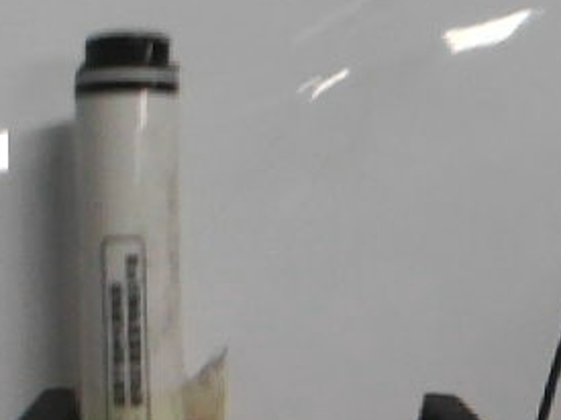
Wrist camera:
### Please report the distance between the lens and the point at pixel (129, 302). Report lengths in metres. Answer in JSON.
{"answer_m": 0.134}

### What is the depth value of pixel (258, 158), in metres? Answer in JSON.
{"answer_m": 0.166}

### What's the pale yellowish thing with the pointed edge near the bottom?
It looks like a torn piece of tape or film, though I can't tell for sure.

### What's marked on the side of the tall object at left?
Dark blurry printing inside a rounded outline

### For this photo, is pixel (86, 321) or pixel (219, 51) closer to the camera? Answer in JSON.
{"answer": "pixel (86, 321)"}

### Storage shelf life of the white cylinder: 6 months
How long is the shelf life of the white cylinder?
The white cylinder's shelf life is 6 months.

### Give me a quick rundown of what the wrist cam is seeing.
A white cylinder with a black end stands on the left against a plain, glossy light grey surface. There are bright reflections on the surface, and a torn-looking yellowish piece sits by the lower part of the cylinder. Dark shapes that look like gripper tips show at the bottom edge, and a thin black line is at the lower right.

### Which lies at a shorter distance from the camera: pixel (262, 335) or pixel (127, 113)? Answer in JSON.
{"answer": "pixel (127, 113)"}

